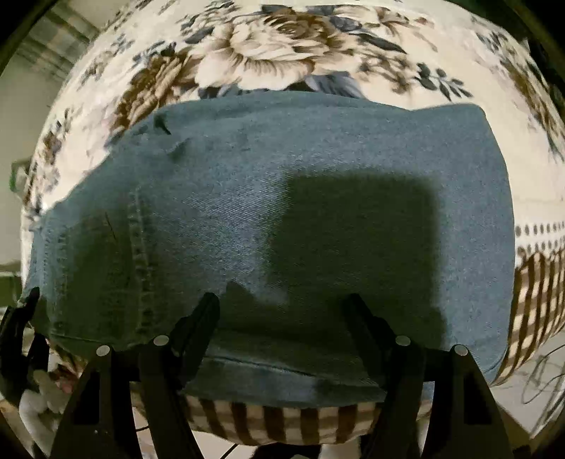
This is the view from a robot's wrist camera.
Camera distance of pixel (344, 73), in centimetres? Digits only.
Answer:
16.3
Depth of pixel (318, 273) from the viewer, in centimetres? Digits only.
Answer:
12.0
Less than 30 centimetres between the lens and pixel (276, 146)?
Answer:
yep
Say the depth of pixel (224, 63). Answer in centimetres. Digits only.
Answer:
18.6
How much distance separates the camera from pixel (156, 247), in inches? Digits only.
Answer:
5.3
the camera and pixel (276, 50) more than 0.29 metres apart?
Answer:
nope
